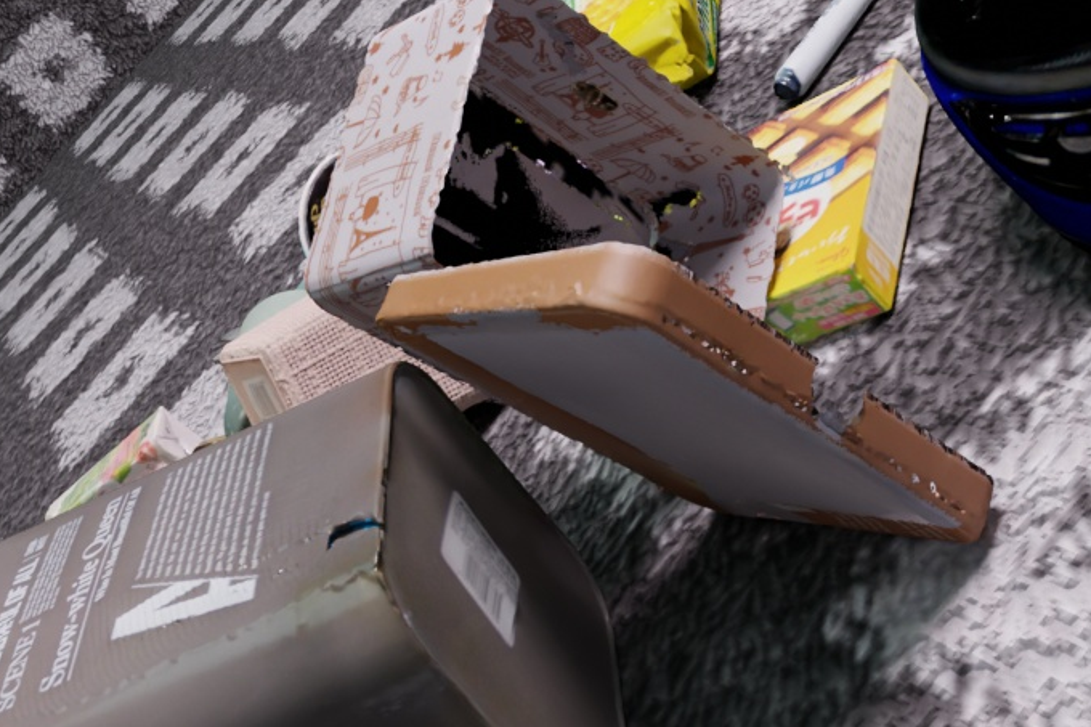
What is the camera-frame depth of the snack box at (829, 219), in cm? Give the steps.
Edges: (838, 86), (859, 323)
Actual span across the view ≈ 10.5 cm
Span in pixels = √((859 - 838)² + (323 - 86)²) = 238 px
Focal length ≈ 1470 px
Distance from the camera = focal length × actual span / span in pixels = 1470 × 10.5 / 238 = 64.9 cm
